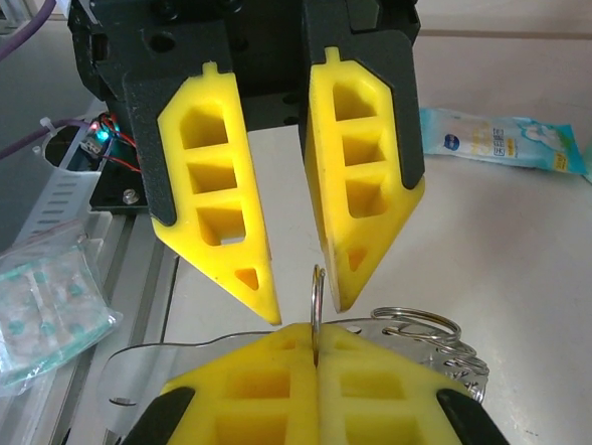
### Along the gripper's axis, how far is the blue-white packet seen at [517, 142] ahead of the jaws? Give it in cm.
The blue-white packet seen at [517, 142]: 32.1 cm.

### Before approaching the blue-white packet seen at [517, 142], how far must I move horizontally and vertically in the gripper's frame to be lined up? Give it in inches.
It's 8.2 in right and 2.1 in down in the gripper's frame.

